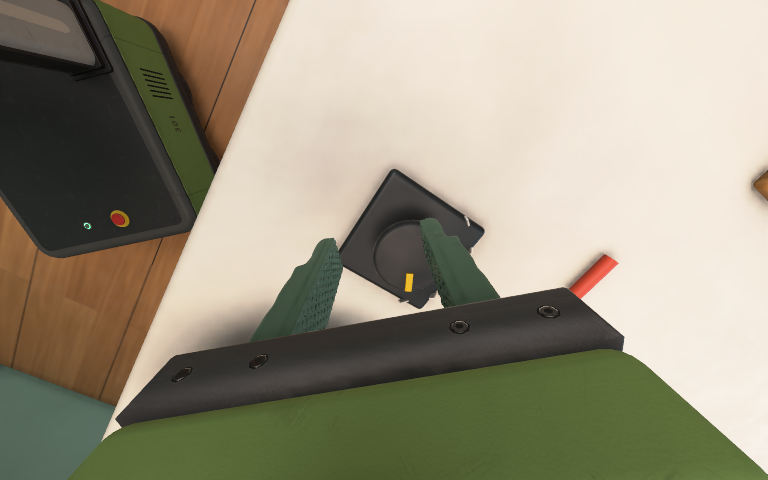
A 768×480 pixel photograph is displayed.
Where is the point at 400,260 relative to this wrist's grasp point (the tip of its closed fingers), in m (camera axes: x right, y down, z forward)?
(0.016, 0.014, 0.046)

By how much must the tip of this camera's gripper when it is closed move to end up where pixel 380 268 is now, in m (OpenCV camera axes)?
(0.000, 0.021, 0.049)

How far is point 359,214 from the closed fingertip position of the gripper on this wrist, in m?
0.076

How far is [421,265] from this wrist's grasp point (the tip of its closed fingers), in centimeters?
6.2

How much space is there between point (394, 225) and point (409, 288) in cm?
5.7

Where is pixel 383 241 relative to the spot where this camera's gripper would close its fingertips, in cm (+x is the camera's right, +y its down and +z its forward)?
(0.2, -0.2, 4.0)

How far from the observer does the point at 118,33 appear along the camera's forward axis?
0.646 metres

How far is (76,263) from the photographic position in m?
1.110

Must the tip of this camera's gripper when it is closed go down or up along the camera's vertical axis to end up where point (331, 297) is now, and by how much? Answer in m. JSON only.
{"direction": "down", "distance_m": 0.028}

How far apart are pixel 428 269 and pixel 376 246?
0.048 meters

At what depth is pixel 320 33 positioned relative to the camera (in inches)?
8.02

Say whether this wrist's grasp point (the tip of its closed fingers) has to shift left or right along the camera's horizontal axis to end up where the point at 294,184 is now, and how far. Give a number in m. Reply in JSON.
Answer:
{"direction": "left", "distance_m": 0.076}

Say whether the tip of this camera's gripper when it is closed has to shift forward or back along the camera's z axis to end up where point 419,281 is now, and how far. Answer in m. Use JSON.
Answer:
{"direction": "forward", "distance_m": 0.054}

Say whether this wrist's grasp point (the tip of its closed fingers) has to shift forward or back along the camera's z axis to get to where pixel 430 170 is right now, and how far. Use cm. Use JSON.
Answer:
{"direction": "forward", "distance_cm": 5.5}

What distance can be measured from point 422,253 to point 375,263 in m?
0.040

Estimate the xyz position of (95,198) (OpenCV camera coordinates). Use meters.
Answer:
(-0.767, -0.110, 0.741)

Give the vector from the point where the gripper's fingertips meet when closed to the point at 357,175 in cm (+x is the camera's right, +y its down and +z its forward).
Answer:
(-2.0, -5.9, 5.6)

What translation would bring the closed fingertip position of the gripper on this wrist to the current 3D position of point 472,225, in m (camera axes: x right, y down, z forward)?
(0.082, -0.016, 0.063)

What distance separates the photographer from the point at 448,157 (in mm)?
237

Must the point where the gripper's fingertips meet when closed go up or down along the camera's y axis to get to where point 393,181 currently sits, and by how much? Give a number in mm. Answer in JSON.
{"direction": "up", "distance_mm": 52}
